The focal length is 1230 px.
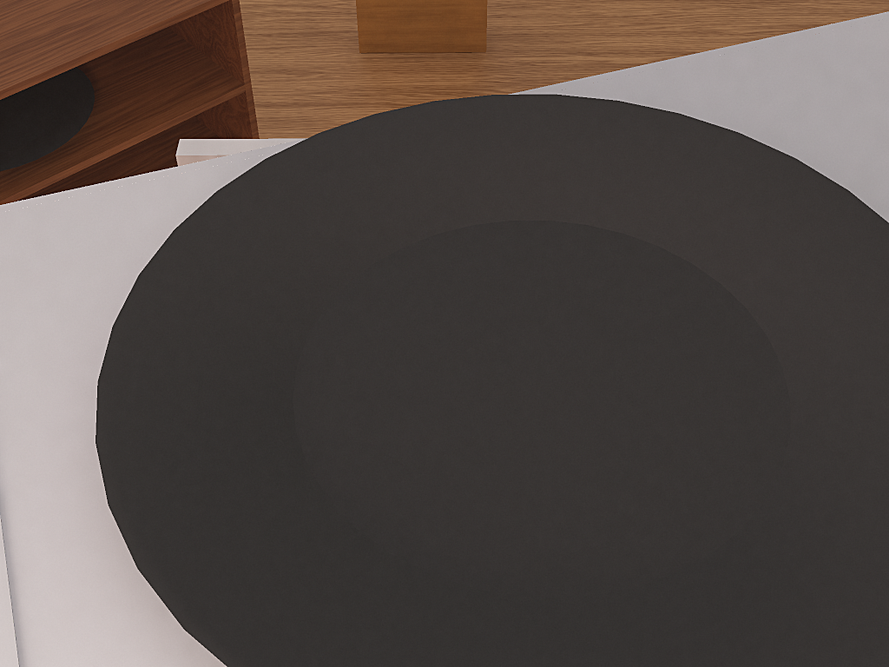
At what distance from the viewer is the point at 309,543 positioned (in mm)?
307

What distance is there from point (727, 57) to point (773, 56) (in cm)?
1.8

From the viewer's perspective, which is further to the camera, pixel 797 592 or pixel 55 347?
pixel 55 347

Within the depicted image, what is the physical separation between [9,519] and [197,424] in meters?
0.05

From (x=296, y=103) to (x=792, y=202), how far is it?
226.0cm

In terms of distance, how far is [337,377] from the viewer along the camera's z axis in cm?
35.0

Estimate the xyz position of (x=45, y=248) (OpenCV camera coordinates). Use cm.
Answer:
(-12.8, -2.7, 39.5)

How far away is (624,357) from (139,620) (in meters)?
0.15

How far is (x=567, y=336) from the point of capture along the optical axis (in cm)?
36.1

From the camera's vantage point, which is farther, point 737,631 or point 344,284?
point 344,284

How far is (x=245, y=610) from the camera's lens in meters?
0.29

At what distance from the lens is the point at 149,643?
297 millimetres

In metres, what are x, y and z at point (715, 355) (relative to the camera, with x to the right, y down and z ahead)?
(0.078, 0.006, 0.355)

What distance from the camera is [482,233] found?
39.2 cm

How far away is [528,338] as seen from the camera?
360 millimetres

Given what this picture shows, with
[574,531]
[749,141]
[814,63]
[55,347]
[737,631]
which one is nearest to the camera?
[737,631]

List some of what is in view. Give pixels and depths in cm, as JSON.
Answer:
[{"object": "plate", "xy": [512, 399], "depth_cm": 34.4}]

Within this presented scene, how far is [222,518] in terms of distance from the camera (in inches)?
12.11
